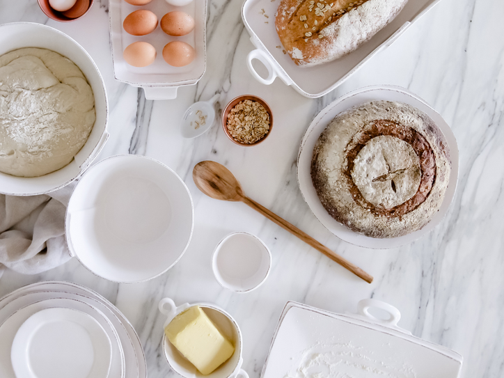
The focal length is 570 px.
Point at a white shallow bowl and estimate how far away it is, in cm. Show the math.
Pixel: (321, 127)
Endpoints: (351, 243), (389, 85)
Size in the image = √((389 - 351)² + (243 - 85)²) = 163 px
True size ≈ 25.6 cm
Depth = focal length × true size / size in the image = 570 × 25.6 / 163 = 89.5 cm
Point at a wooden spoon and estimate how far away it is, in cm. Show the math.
Pixel: (233, 192)
Endpoints: (194, 167), (371, 280)
Size in the image = √((371 - 194)² + (280 - 167)²) = 210 px
True size ≈ 33.5 cm
Depth = focal length × true size / size in the image = 570 × 33.5 / 210 = 90.9 cm
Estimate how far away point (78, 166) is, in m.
0.809
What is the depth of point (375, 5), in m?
0.857
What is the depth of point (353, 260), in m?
0.950
